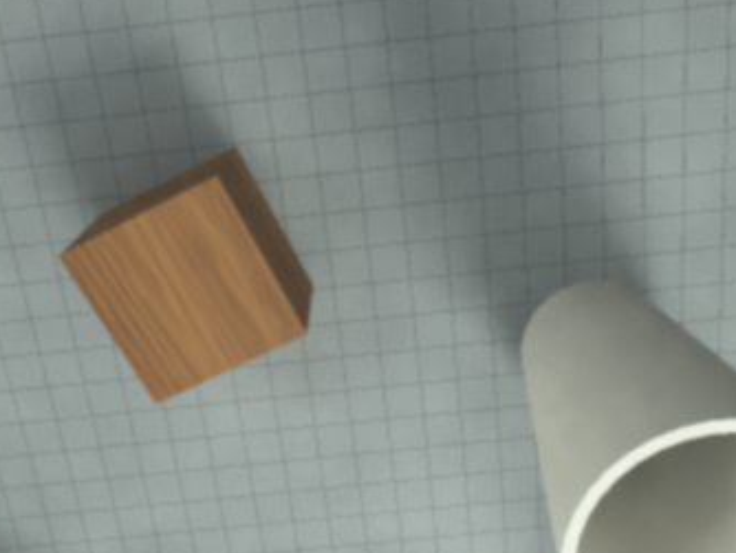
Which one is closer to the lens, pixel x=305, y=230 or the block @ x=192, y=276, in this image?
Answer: The block @ x=192, y=276.
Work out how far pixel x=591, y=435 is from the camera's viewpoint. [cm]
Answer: Roughly 20.7cm.
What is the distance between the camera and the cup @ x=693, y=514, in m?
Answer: Roughly 0.252m.
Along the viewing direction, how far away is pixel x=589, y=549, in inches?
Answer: Roughly 9.3in.
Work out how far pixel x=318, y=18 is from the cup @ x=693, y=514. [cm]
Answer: Roughly 18.2cm.
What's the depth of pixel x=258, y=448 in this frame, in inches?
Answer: Roughly 12.5in.
